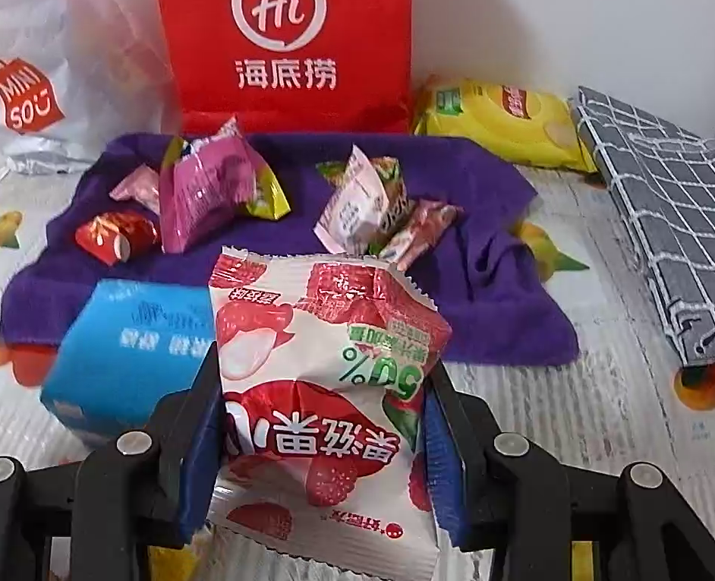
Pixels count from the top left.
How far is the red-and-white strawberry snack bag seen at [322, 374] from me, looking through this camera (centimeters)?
I'd estimate 9.5 centimeters.
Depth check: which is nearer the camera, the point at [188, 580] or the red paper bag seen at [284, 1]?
The point at [188, 580], by the look of it.
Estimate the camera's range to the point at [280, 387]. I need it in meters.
I'd say 0.094 meters.
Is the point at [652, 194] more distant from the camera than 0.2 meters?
yep
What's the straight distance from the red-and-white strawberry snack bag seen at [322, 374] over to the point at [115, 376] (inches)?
Around 6.0 inches.
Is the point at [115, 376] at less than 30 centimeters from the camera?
yep
